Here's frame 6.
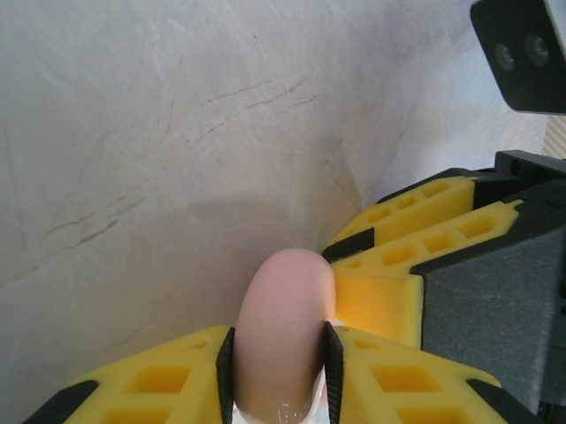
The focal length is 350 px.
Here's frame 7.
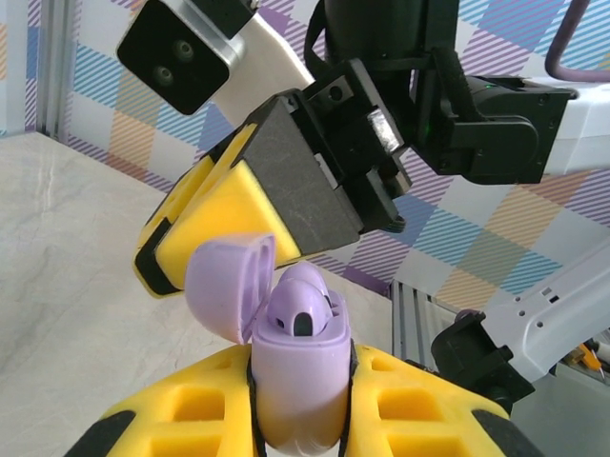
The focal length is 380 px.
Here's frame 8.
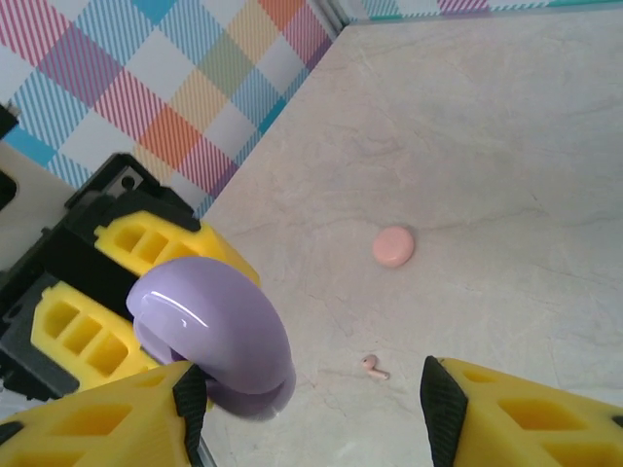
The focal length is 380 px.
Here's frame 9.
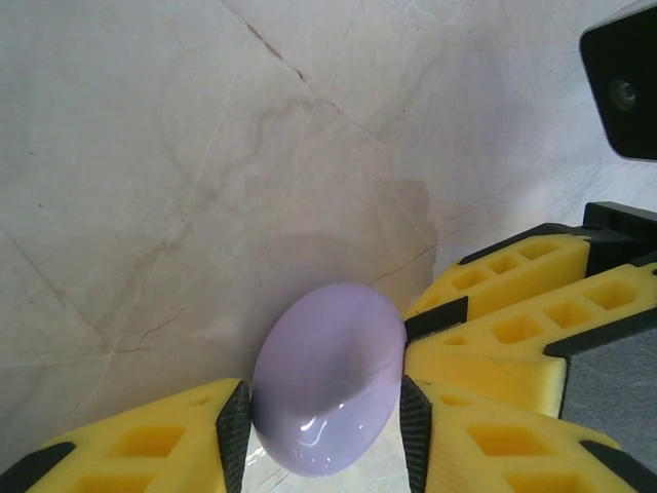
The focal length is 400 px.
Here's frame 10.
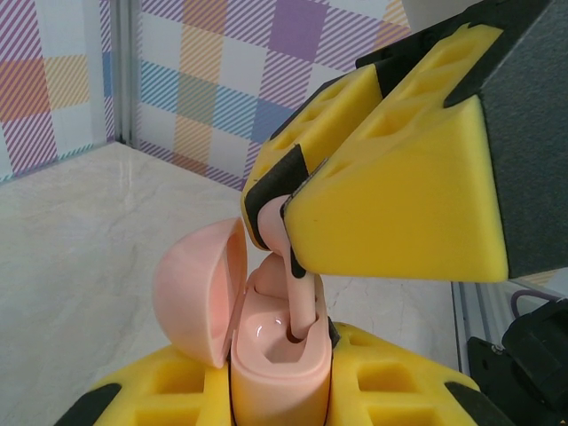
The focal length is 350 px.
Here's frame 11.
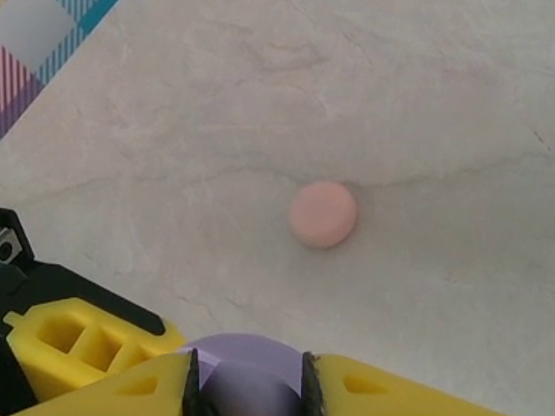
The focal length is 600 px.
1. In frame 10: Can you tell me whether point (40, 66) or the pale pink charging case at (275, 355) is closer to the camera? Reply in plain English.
The pale pink charging case at (275, 355), I think.
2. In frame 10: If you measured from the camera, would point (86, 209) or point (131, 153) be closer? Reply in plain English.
Closer: point (86, 209)
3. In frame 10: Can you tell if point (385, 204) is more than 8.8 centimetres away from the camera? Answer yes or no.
No
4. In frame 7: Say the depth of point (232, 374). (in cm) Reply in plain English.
7.3 centimetres or so.
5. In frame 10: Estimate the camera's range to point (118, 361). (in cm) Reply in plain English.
Roughly 34.8 centimetres.
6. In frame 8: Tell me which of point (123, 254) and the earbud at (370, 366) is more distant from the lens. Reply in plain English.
Probably the earbud at (370, 366).
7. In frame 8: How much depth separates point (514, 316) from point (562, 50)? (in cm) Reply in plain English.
Point (562, 50) is farther by 10.7 centimetres.
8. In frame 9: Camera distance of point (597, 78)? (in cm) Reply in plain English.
The camera is 12.4 centimetres from point (597, 78).
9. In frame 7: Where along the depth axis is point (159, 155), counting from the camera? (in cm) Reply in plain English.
About 72.6 centimetres from the camera.
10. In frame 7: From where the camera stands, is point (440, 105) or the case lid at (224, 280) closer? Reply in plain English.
I'd say the case lid at (224, 280).
